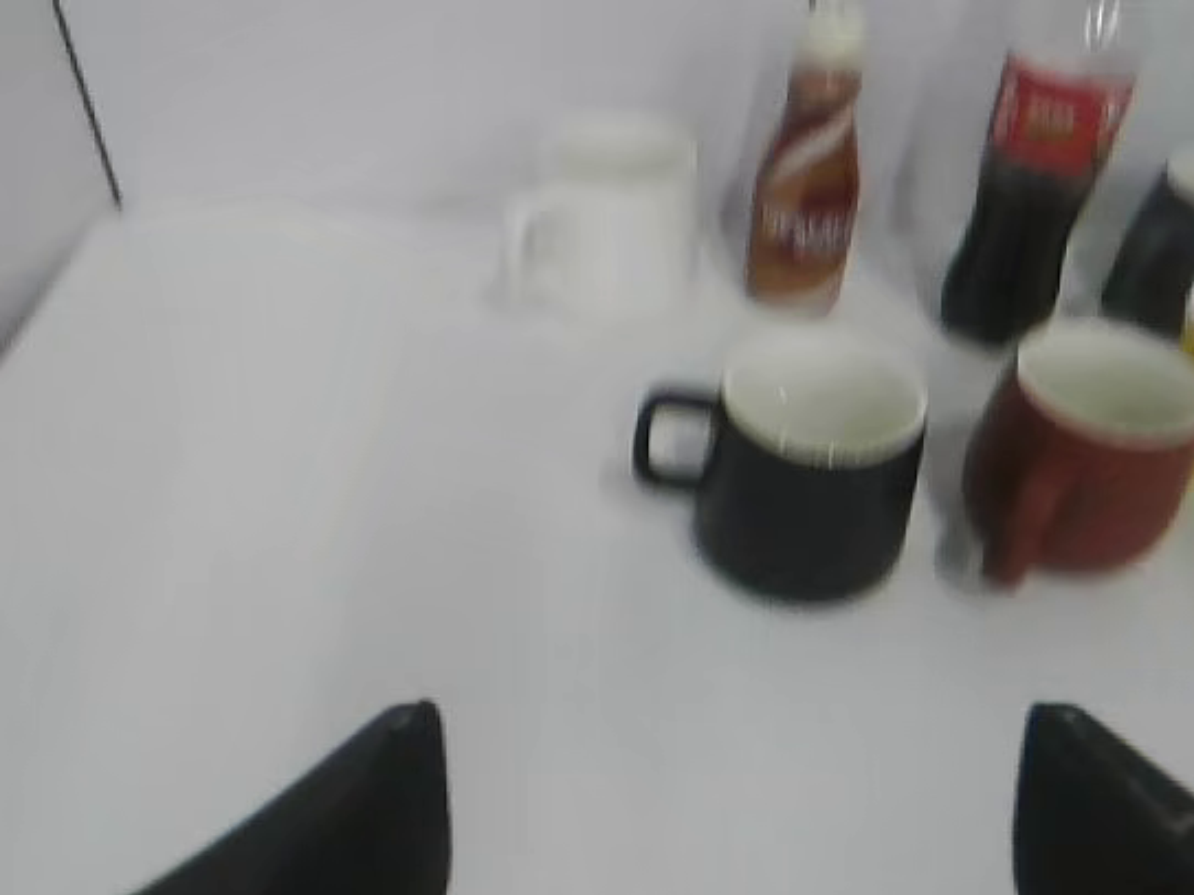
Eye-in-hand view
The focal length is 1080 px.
Turn this picture upside down. Is the white mug then on the right or left of the bottle at 808,177? Answer: right
Swiping on a touchscreen showing this image from the bottle at 808,177 straight over to the white mug, would the swipe go left or right? Answer: left
